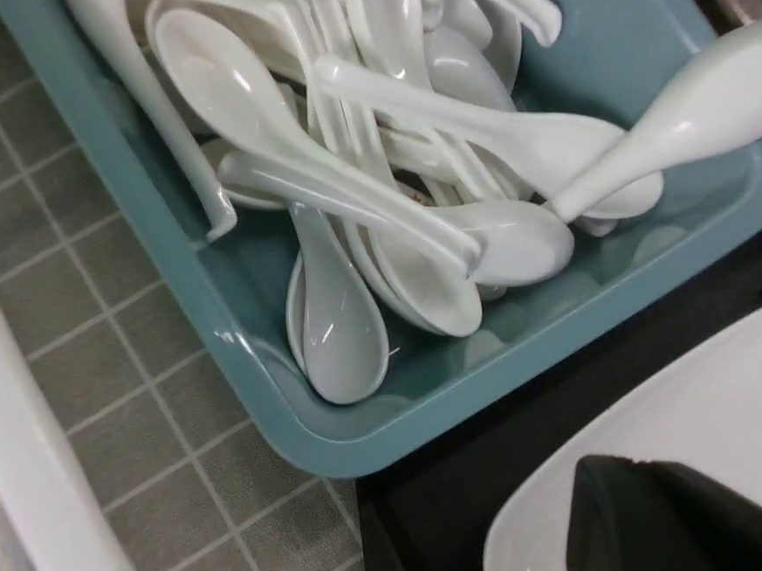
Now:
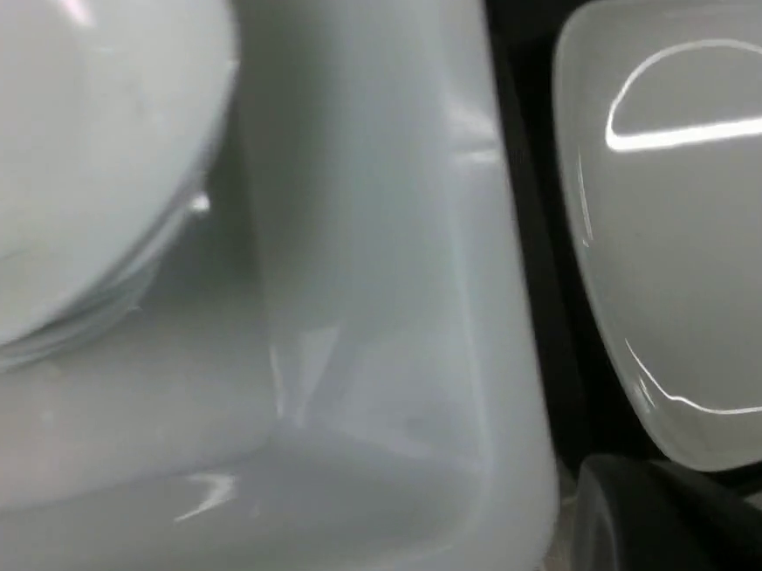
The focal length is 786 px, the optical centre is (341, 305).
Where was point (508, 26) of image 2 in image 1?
[474, 495]
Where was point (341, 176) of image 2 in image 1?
out of view
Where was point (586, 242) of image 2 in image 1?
out of view
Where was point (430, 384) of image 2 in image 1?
out of view
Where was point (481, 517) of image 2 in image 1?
out of view
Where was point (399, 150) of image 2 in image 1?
out of view
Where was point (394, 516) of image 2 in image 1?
out of view
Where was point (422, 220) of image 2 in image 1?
out of view
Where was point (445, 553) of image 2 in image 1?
out of view
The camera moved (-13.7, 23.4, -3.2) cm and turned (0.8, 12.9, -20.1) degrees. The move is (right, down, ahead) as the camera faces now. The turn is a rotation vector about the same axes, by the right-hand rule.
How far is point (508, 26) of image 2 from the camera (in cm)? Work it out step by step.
Match in image 1: (474, 495)
Lens distortion: small
Corrected for the turn = (474, 495) rotated by (-0.8, -12.9, 20.1) degrees = (224, 509)
Disparity in y = 509 - 26 = 483 px
Pixels from centre = 509 - 305 = 204 px
Depth = (focal length · move down - pixels from centre · move ahead) / disparity = (786 · 23.4 - 204 · (-3.2)) / 483 = (18392.4 - (-652.8)) / 483 = 19045.2 / 483 = 39.4 cm
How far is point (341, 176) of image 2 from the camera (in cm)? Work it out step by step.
Match in image 1: out of view, so can't triangulate
Depth ≈ 25.4 cm
